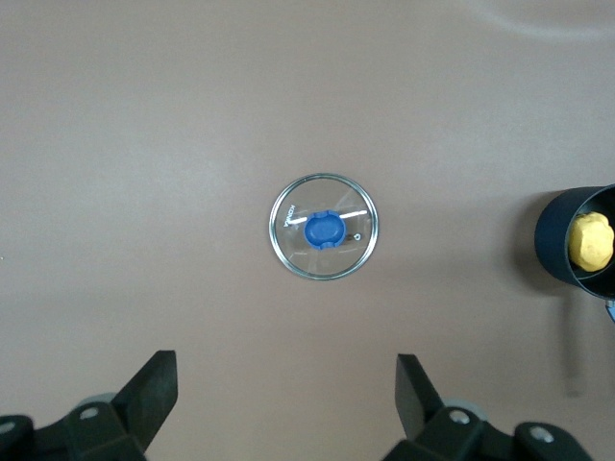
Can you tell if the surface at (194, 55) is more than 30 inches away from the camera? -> No
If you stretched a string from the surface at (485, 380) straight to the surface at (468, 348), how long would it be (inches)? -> 2.6 inches
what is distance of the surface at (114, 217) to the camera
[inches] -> 23.4 inches
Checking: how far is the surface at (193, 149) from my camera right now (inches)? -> 23.1 inches
